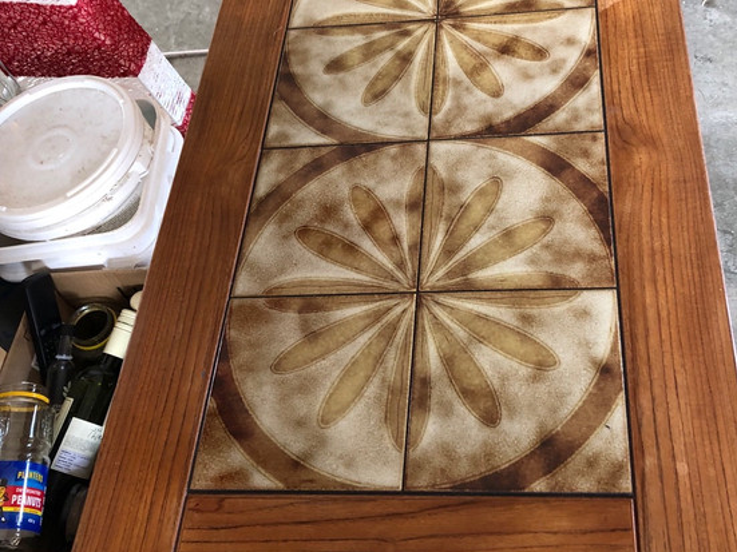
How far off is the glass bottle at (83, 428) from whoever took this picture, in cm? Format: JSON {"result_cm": 150.7}
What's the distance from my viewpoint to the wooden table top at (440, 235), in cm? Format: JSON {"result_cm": 126.5}
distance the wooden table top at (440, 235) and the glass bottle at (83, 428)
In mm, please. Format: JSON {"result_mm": 554}
